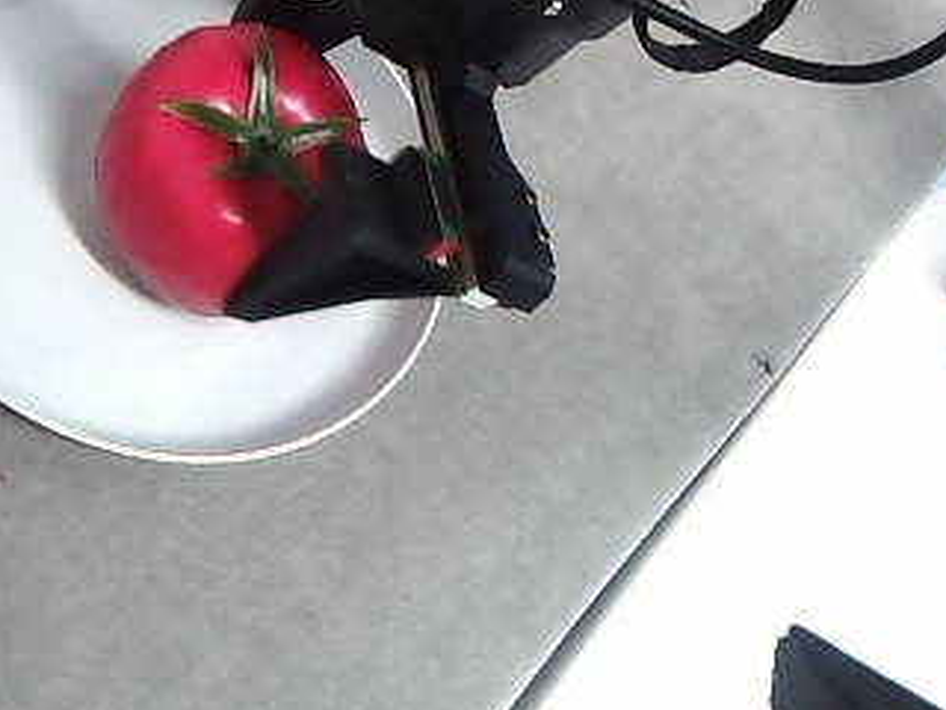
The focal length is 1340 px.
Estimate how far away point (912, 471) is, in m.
0.500
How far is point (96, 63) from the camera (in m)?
0.422
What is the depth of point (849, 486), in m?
0.485
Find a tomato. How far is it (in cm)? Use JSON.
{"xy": [214, 137], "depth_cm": 35.8}
